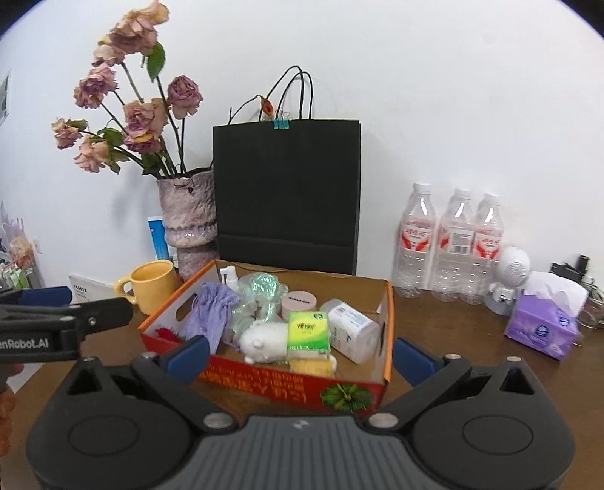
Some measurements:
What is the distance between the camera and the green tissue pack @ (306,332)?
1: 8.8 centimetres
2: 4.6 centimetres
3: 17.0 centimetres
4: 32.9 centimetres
4
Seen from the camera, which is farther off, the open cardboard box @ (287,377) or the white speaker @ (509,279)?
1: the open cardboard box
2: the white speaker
2
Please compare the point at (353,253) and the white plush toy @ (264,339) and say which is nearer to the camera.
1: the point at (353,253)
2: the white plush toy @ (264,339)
2
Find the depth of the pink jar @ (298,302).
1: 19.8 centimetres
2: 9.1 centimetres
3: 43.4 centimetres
3
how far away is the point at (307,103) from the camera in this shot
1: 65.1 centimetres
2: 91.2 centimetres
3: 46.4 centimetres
3
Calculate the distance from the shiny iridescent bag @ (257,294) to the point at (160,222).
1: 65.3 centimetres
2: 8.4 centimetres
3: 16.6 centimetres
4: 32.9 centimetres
4
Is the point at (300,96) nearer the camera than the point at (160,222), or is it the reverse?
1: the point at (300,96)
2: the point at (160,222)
1
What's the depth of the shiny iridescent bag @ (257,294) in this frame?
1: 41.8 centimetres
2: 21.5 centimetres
1
